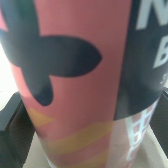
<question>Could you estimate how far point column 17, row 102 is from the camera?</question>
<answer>6.4cm</answer>
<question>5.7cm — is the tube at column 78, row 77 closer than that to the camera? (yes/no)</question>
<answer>yes</answer>
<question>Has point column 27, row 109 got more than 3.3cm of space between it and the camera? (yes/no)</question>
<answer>yes</answer>
